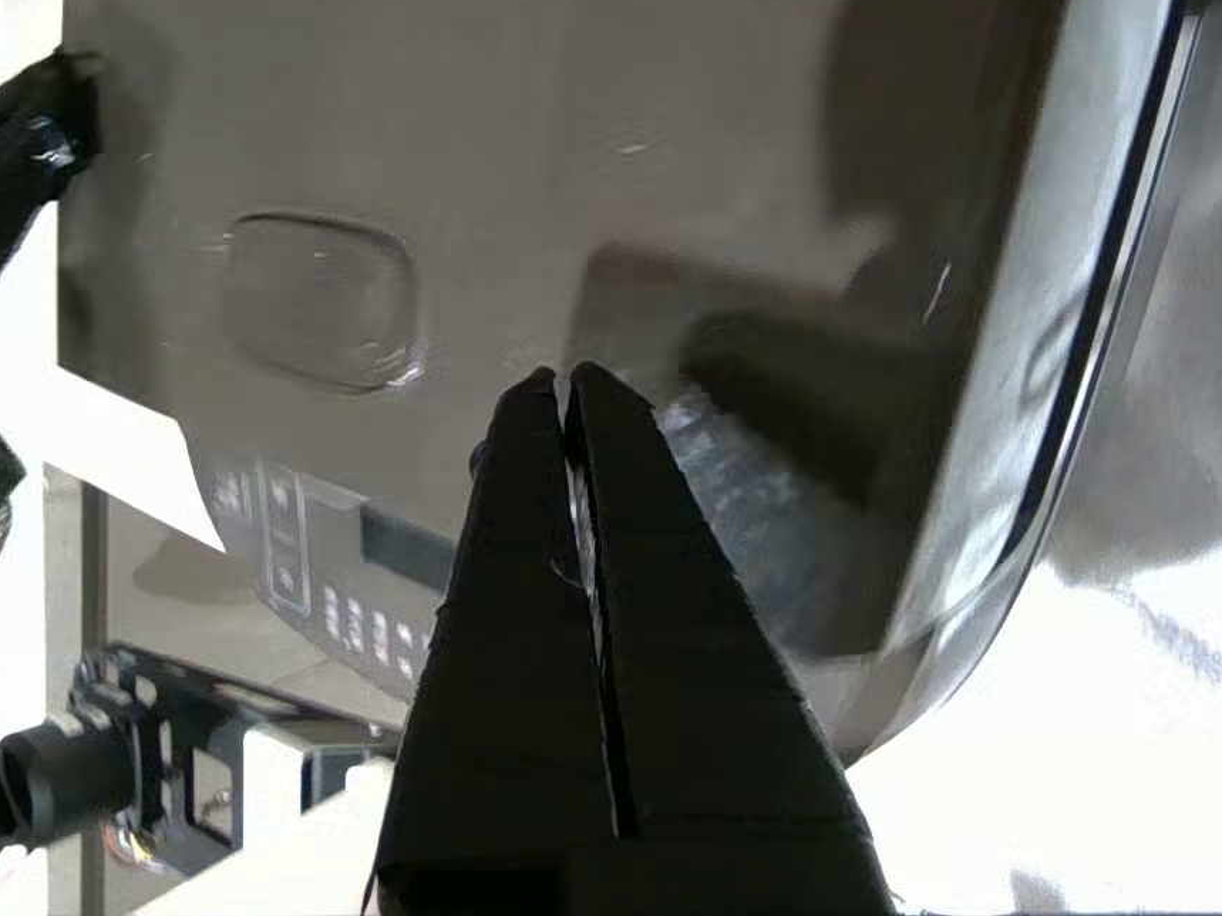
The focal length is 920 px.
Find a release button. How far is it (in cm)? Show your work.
Location: (319, 299)
Edge pixels: (314, 386), (323, 217)
Apparent size = sqrt((323 - 314)**2 + (386 - 217)**2) = 169 px
Real size ~ 4.3 cm
Depth = focal length * real size / apparent size = 920 * 4.3 / 169 = 23.4 cm
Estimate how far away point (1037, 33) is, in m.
0.126
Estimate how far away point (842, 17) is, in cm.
14.1
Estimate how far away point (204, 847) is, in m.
0.614
